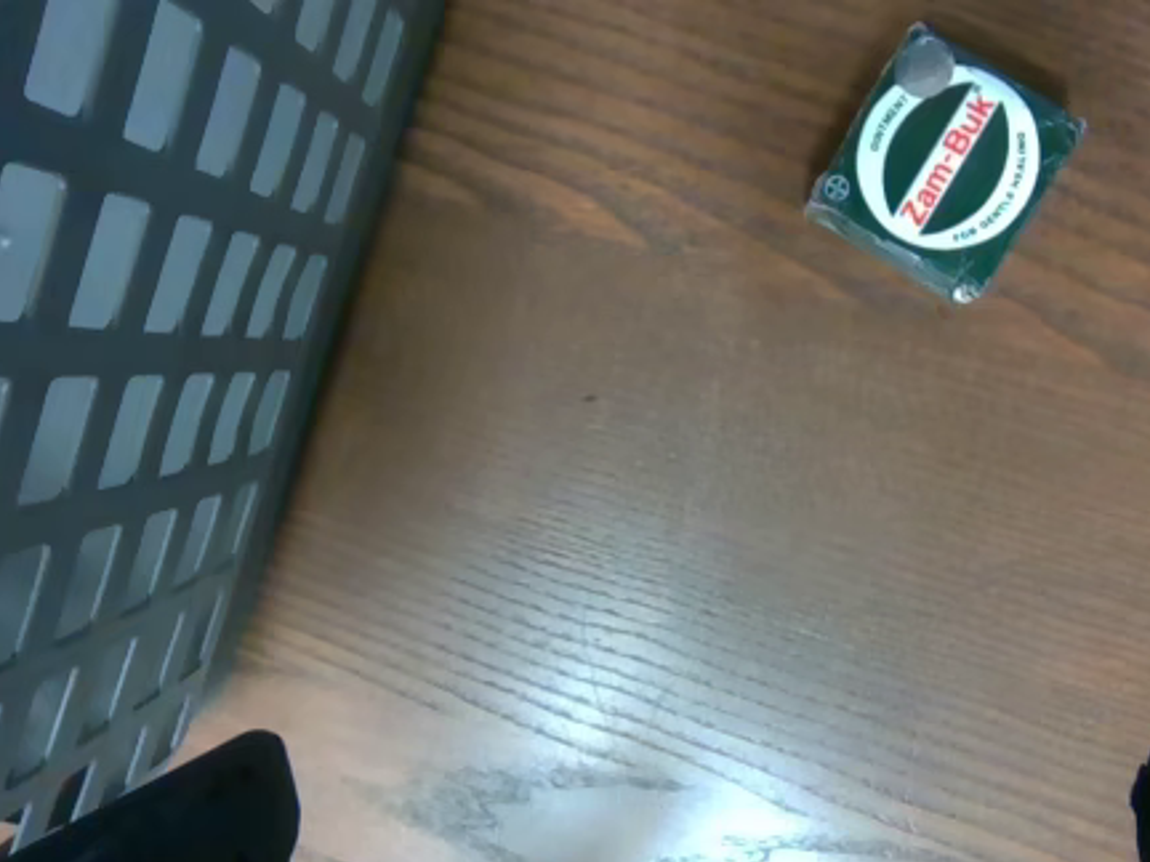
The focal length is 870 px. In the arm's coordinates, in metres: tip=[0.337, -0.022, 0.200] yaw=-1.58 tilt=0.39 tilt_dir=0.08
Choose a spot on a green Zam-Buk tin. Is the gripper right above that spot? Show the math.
Green Zam-Buk tin: at (957, 147)
Where the gripper would land: (725, 538)
Gap right in the image ~ 0.070 m
Gap up in the image ~ 0.126 m
Image right, in the arm's axes = (cos(yaw), sin(yaw)) = (cos(-1.58), sin(-1.58)) = (-0.009, -1.000)
Image up, in the arm's axes = (-sin(yaw), cos(yaw)) = (1.000, -0.009)
Move = gap right * image right + gap up * image up = 0.070 * (-0.009, -1.000) + 0.126 * (1.000, -0.009) = (0.125, -0.071) m
Goal = tip + move = (0.337, -0.022) + (0.125, -0.071) = (0.462, -0.093) m
Distance to move = sqrt(0.125**2 + (-0.071)**2) = 0.144 m
Lined up (within 0.02 m)? 0.144 >= 0.02, so no
